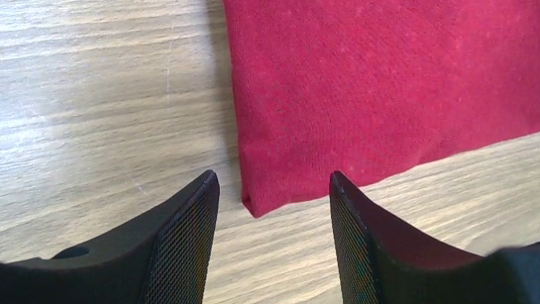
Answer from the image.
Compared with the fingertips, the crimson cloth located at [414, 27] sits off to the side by 7 cm to the right.
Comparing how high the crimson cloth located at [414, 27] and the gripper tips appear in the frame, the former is higher.
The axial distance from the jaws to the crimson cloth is 9 cm.
